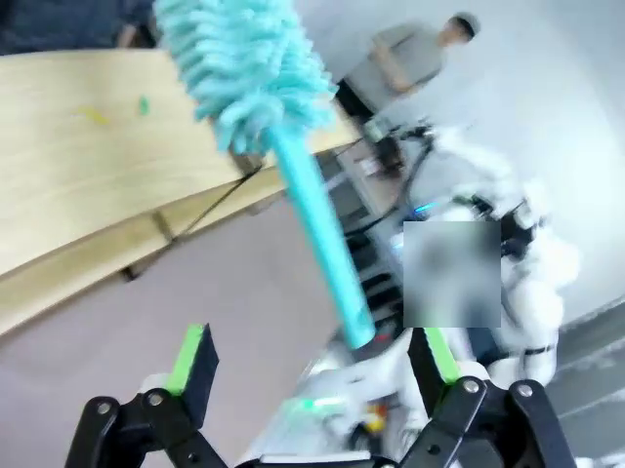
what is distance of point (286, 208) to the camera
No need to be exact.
I'd estimate 105 cm.
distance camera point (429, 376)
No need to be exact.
Around 12 cm.
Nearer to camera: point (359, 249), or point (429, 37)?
Point (429, 37) is closer.
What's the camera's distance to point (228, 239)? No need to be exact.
81 cm or so.
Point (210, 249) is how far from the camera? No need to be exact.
It's about 76 cm away.
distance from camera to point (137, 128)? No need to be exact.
The camera is 30 cm from point (137, 128).
